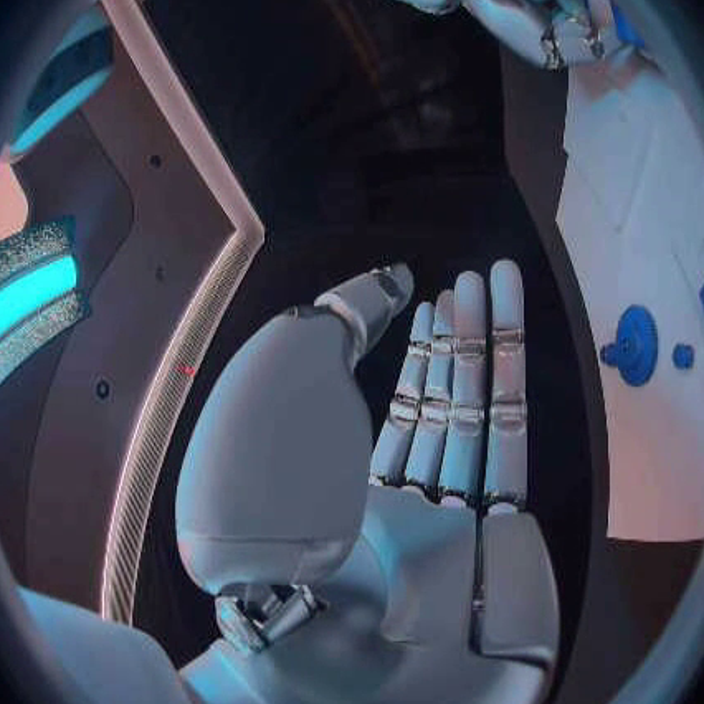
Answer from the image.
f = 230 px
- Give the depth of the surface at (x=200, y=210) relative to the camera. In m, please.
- 1.262 m
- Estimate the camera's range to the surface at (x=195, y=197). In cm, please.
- 121.8 cm
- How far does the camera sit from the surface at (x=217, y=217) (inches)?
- 54.1 in
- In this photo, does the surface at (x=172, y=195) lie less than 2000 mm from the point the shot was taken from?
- yep
